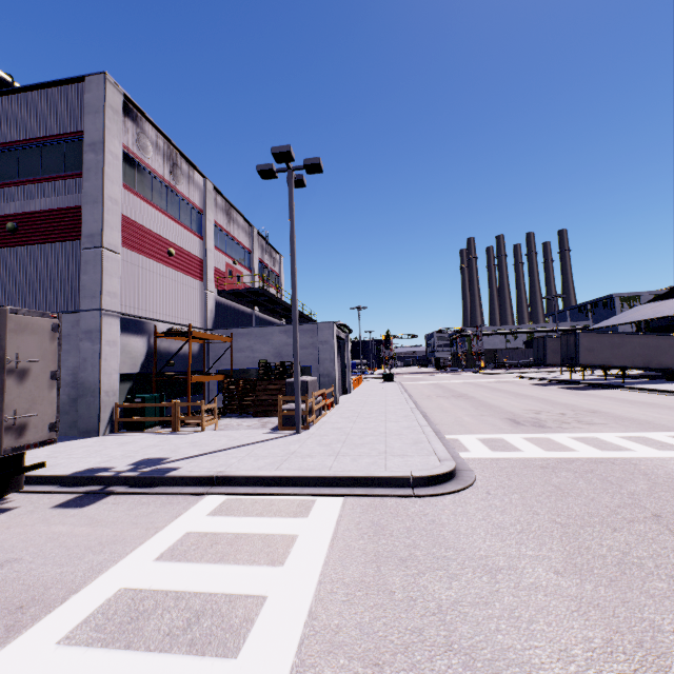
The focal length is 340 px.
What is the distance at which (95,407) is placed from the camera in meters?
13.0

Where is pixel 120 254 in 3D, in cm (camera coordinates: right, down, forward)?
(-942, -360, 1467)

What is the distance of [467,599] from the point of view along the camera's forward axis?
3.67 meters

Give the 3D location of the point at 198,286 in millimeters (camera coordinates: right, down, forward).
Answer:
(-8540, -3085, 20781)

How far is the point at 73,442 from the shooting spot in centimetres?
1188

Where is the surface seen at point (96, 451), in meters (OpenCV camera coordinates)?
(-7.43, 3.53, 10.41)

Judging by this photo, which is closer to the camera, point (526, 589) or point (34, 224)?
point (526, 589)

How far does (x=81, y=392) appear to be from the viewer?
13094 mm

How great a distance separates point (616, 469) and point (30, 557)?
1112cm

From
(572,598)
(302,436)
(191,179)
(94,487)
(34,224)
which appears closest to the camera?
(572,598)

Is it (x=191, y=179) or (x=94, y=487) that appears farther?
(x=191, y=179)

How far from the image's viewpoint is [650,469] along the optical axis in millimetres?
7523

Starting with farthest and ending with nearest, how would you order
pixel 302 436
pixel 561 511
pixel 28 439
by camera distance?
pixel 302 436
pixel 28 439
pixel 561 511

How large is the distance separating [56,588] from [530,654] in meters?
5.32

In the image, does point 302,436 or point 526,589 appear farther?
point 302,436

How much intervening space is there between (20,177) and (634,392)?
35962 mm

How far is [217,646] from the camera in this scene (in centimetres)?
319

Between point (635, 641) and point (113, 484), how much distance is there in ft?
30.1

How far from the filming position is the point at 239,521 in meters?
5.77

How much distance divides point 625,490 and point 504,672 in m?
5.47

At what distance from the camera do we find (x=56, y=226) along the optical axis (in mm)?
14094

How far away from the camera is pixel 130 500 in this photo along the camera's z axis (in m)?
6.94

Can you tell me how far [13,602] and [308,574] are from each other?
11.2 ft
